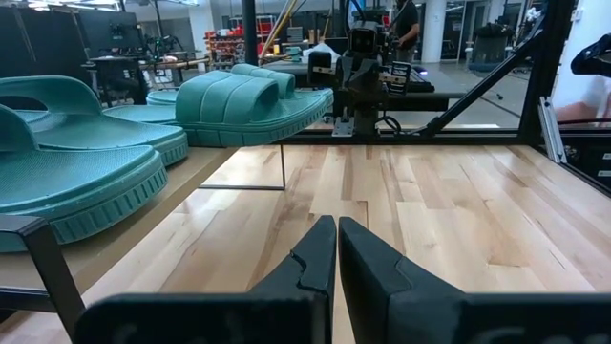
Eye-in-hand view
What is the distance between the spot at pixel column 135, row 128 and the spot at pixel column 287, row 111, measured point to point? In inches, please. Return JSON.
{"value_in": 6.4}

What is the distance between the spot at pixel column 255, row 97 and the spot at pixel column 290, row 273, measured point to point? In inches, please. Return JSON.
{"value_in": 11.1}

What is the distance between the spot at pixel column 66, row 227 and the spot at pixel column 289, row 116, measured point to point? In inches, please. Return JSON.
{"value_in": 8.8}

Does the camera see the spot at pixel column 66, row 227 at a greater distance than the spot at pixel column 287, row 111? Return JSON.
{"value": false}

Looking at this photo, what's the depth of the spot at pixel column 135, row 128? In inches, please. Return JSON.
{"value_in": 12.3}

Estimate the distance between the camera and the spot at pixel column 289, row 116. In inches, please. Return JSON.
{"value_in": 13.2}

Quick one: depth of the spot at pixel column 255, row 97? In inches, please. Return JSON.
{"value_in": 12.8}

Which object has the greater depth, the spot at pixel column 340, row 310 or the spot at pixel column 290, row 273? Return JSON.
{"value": "spot at pixel column 340, row 310"}

